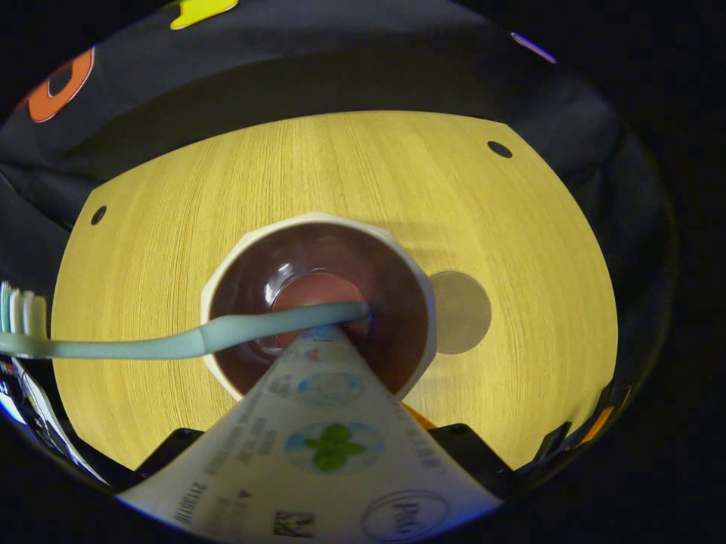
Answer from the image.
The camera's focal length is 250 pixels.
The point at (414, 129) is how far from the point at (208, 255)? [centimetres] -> The distance is about 46.8 cm.
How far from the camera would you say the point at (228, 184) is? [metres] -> 0.344 m or so.
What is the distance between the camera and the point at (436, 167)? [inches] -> That's 15.2 in.
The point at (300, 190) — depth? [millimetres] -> It's about 348 mm away.
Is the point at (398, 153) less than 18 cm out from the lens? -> no
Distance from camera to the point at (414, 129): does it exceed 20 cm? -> yes
